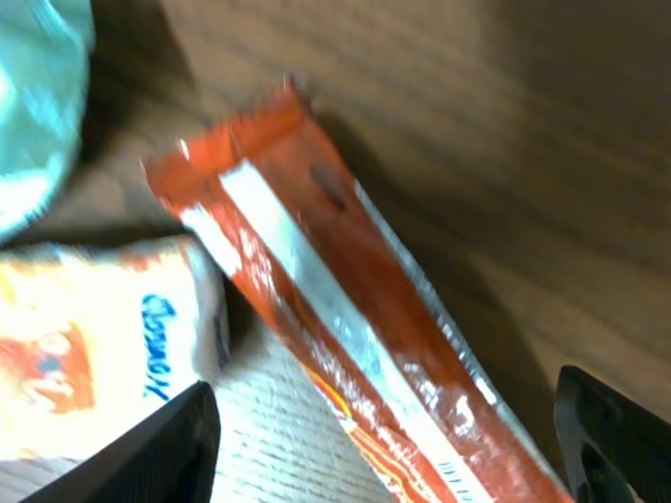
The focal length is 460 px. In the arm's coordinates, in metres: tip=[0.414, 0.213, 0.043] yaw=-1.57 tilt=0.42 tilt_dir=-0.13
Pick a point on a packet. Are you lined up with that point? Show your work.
Packet: pixel (256, 183)
Spot straight below the gripper: (368, 379)
Error right in the picture ~ -0.029 m
Error up in the picture ~ 0.051 m
Picture right, in the arm's axes = (cos(yaw), sin(yaw)) = (cos(-1.57), sin(-1.57)) = (0.001, -1.000)
Picture up, in the arm's axes = (-sin(yaw), cos(yaw)) = (1.000, 0.001)
Move = error right * picture right + error up * picture up = -0.029 * (0.001, -1.000) + 0.051 * (1.000, 0.001) = (0.051, 0.029) m
Goal = tip + move = (0.414, 0.213) + (0.051, 0.029) = (0.465, 0.242) m
Distance to move = sqrt(0.051**2 + 0.029**2) = 0.059 m
Lined up (within 0.02 m)? 0.059 >= 0.02, so no
